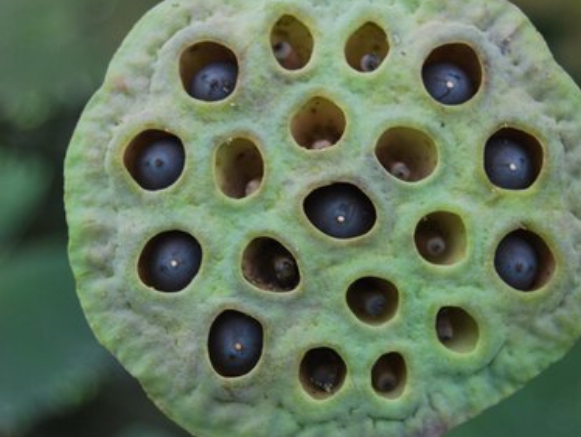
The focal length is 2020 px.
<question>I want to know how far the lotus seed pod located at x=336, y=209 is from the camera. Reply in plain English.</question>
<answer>The range from the camera to the lotus seed pod located at x=336, y=209 is 13.9 inches.</answer>
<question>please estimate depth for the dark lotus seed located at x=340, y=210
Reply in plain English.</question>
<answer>The distance between the lens and the dark lotus seed located at x=340, y=210 is 13.9 inches.</answer>
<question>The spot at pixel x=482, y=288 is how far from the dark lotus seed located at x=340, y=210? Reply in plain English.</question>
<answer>The vector from the dark lotus seed located at x=340, y=210 to the spot at pixel x=482, y=288 has a length of 1.1 inches.</answer>
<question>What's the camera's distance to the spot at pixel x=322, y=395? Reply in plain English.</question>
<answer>The estimated depth of the spot at pixel x=322, y=395 from the camera is 13.9 inches.</answer>
